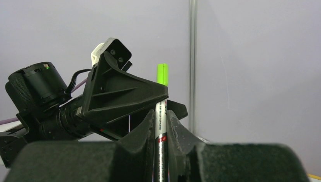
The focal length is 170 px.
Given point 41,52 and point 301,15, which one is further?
point 41,52

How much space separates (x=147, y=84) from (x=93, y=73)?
3.32 inches

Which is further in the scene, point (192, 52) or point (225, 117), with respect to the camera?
point (192, 52)

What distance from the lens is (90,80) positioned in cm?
20.5

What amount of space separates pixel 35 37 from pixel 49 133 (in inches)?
21.86

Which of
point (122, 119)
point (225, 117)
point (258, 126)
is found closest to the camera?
point (122, 119)

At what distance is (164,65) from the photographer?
180 mm

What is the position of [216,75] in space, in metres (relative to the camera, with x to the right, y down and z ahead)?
(0.281, -0.079, 0.840)

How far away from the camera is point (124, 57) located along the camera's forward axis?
280 millimetres

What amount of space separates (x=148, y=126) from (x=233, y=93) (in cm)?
76.0

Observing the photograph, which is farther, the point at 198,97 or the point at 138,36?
the point at 198,97

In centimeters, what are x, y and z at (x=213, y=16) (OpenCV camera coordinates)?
(25.4, -35.3, 79.5)

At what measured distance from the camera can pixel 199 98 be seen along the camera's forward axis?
0.960 meters

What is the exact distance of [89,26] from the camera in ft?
2.255

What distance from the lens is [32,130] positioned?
0.769ft

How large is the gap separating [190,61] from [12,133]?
836 mm

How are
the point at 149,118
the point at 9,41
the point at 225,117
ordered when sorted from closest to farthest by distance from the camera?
the point at 149,118 < the point at 9,41 < the point at 225,117

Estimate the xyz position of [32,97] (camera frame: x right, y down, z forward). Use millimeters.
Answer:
(-170, 9, 222)

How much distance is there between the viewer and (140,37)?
31.22 inches

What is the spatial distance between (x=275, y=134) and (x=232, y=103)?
0.706 ft

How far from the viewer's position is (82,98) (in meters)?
0.208

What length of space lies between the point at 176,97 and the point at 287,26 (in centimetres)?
57.0

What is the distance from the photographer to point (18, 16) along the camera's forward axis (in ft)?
1.953
